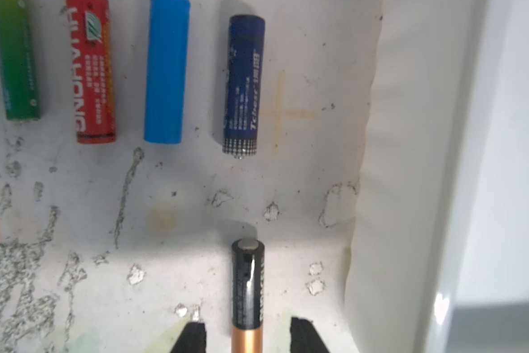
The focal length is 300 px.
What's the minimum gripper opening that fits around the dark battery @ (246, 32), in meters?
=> 0.012m
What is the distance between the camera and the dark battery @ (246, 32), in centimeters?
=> 10.6cm
